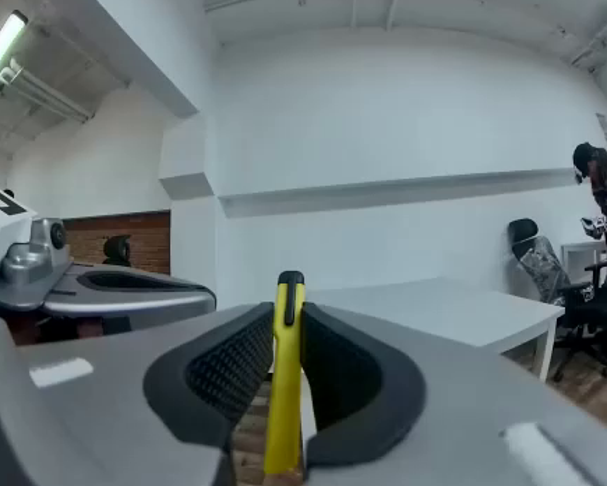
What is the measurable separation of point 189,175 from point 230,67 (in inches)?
45.15

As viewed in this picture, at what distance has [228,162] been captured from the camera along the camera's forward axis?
1.466 meters

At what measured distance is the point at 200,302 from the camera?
13.5cm

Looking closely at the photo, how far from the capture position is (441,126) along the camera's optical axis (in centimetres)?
129.8

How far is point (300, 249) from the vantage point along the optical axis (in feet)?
5.189

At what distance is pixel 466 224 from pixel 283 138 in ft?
5.164

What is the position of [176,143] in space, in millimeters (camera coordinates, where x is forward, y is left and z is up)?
(1320, 973, 725)

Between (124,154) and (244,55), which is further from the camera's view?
(124,154)

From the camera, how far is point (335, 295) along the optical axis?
1550 millimetres

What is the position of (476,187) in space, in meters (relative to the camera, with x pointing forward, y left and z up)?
(1.412, -1.423, 0.387)

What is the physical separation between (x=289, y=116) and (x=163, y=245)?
1.578 meters

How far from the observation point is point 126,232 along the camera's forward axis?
1.762m

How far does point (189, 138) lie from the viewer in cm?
130.9

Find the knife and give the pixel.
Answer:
[285, 377]

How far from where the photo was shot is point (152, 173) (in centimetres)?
158.2

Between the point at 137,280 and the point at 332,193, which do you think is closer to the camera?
the point at 137,280

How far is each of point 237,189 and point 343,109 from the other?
1.011 m

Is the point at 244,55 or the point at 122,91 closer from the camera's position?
the point at 244,55

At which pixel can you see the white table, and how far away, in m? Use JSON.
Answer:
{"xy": [465, 307], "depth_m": 1.439}
